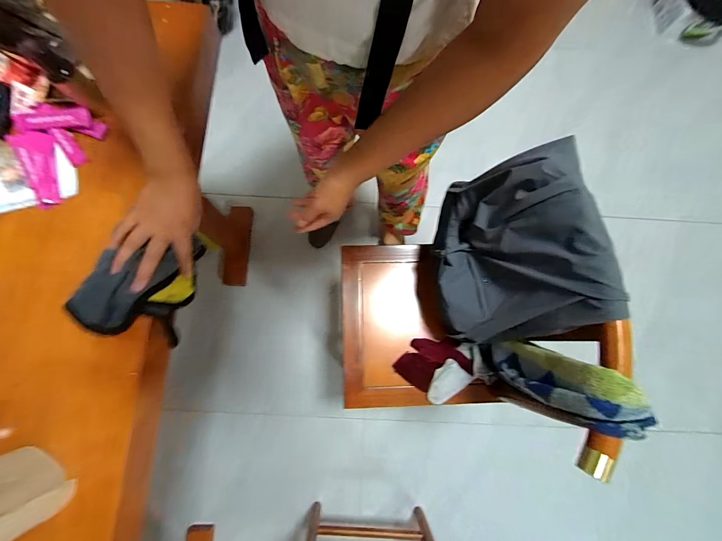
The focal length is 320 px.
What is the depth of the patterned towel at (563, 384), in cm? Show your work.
Endpoints: (490, 363), (655, 418)
Physical size ≈ 28.9 cm
Apparent size = √((655 − 490)² + (418 − 363)²) = 174 px
Distance = focal length × physical size / apparent size = 320 × 28.9 / 174 = 53.1 cm
